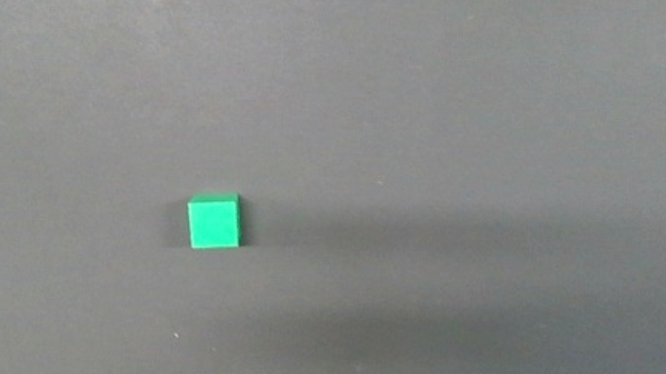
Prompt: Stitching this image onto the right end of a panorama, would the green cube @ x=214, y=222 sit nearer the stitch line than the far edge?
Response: yes

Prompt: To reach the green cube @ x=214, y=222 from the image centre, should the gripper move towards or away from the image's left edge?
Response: towards

